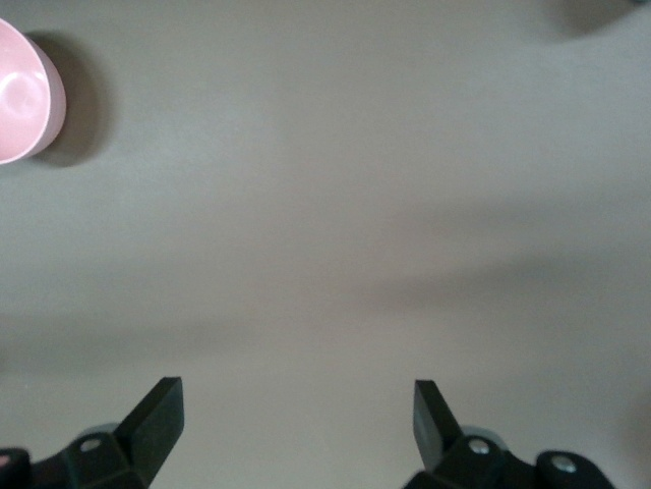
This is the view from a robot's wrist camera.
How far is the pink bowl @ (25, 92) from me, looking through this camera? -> Roughly 40.7 centimeters
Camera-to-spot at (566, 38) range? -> Roughly 38.1 centimeters
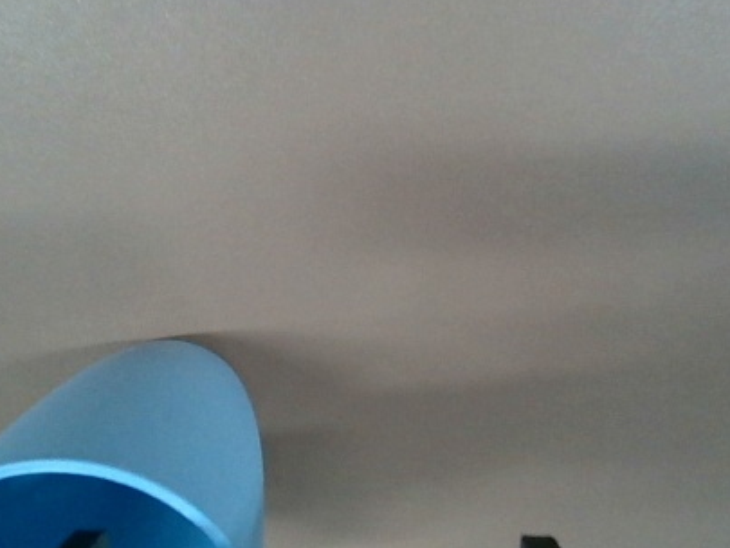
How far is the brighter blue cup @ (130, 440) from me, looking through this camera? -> Roughly 15.3 centimeters
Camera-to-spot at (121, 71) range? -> Roughly 21.4 centimeters
